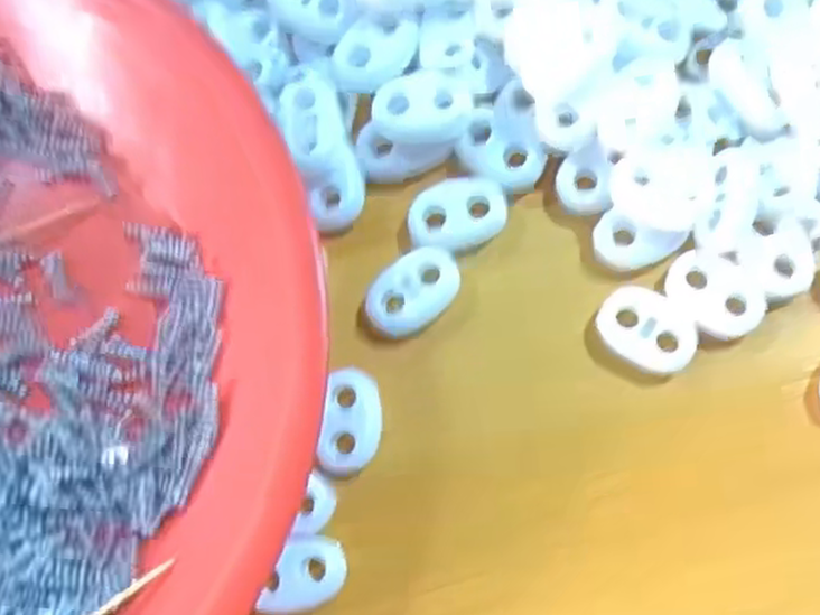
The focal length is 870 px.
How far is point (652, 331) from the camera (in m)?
0.190
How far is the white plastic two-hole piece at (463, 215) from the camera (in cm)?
19.5
